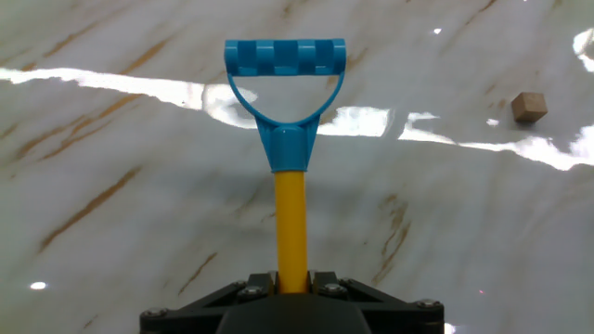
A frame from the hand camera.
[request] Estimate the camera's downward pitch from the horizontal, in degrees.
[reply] 68
